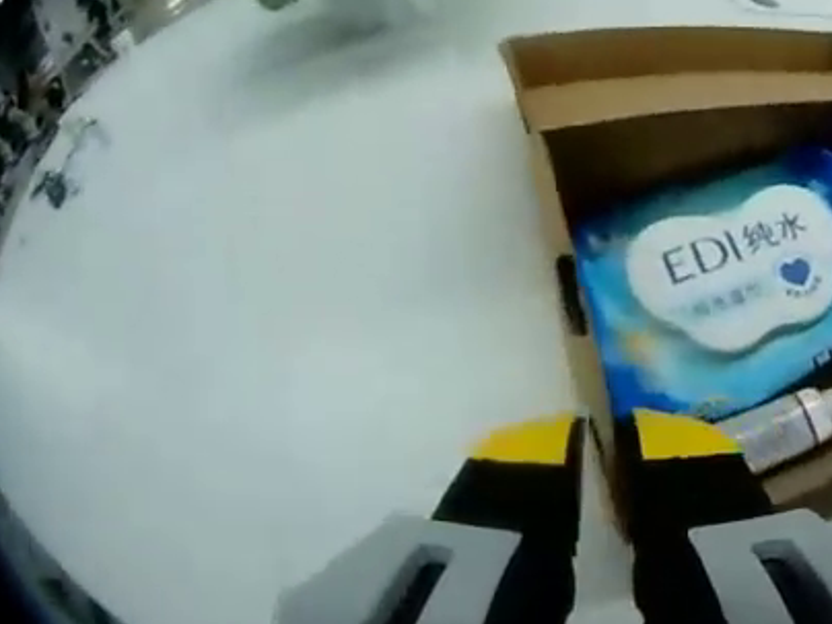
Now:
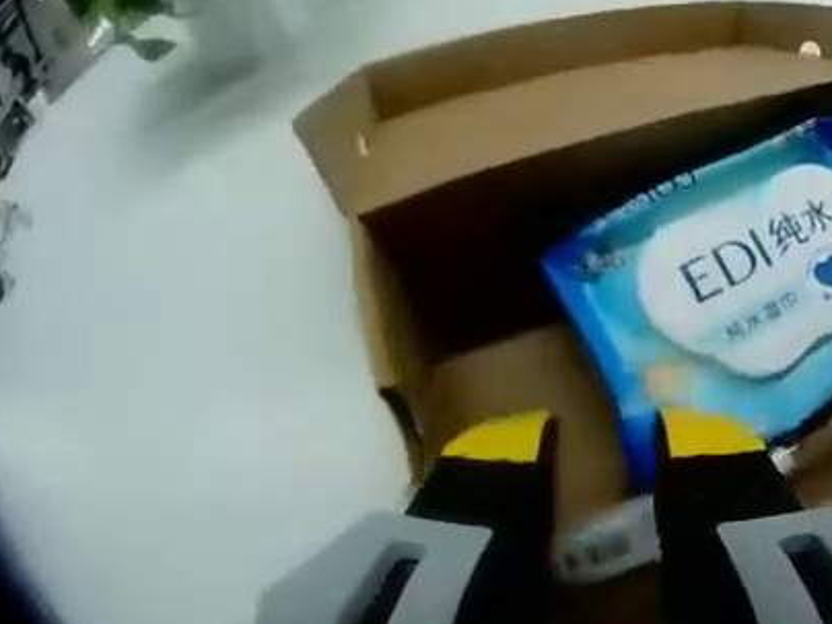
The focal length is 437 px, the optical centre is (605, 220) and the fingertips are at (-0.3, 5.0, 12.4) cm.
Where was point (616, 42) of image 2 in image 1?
[728, 54]
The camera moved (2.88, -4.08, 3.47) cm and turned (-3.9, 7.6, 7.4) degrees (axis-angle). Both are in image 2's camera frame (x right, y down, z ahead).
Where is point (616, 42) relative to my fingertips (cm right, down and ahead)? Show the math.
Same point in image 1: (728, 54)
Lens distortion: too large to triangulate
Depth ≈ 29.7 cm
Right of the camera ≈ 0.8 cm
Down from the camera ≈ -12.9 cm
Offset = (right, down, depth) − fingertips = (0.8, -12.9, 29.7) − (-0.3, 5.0, 12.4) = (1.1, -17.9, 17.3) cm
Would the fingertips close on that exact spot? no
